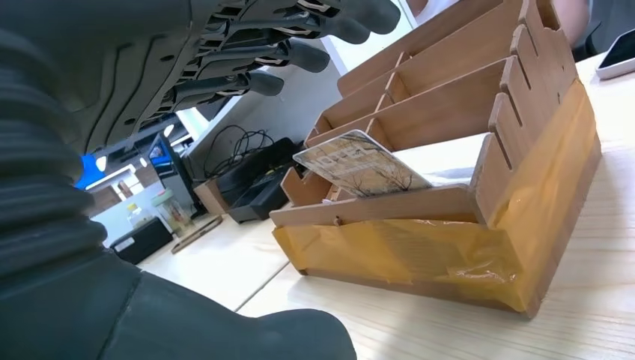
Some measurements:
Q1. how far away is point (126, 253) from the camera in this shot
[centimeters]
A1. 113.8

